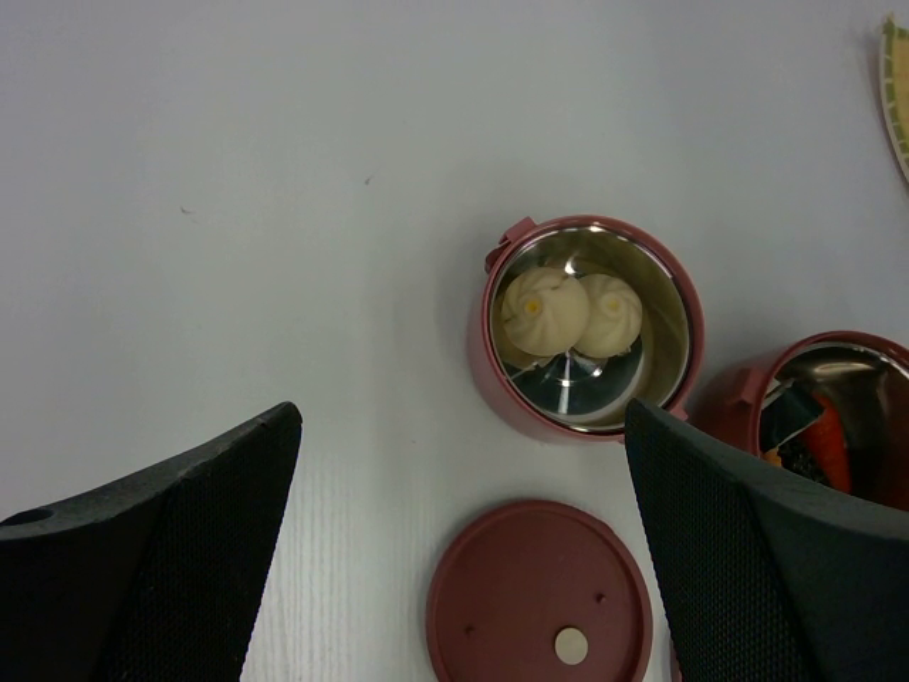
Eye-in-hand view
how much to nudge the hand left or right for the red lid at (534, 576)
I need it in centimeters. Maybe 4.9 cm right.
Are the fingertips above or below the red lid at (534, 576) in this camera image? The fingertips appear above the red lid at (534, 576) in the camera image.
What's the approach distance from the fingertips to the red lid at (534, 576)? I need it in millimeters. Roughly 32 mm.
